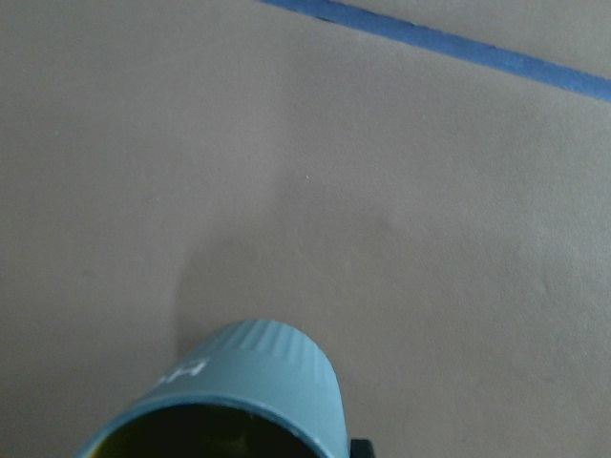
**Question:** Is it more than 46 centimeters from the camera to the point at [469, 444]?
**Answer:** No

**Question:** Estimate how far from the lens the point at [219, 285] is.
**Answer:** The point at [219, 285] has a depth from the camera of 21.3 centimeters.

**Question:** what depth is the point at [182, 311] at
**Answer:** The distance from the camera to the point at [182, 311] is 21.4 centimeters.

**Question:** Distance from the point at [469, 444] to the point at [479, 52]?
**Answer:** The actual distance between the point at [479, 52] and the point at [469, 444] is close to 18.7 centimeters.

**Question:** Would the point at [479, 52] be more than 40 centimeters from the camera in this shot?
**Answer:** No

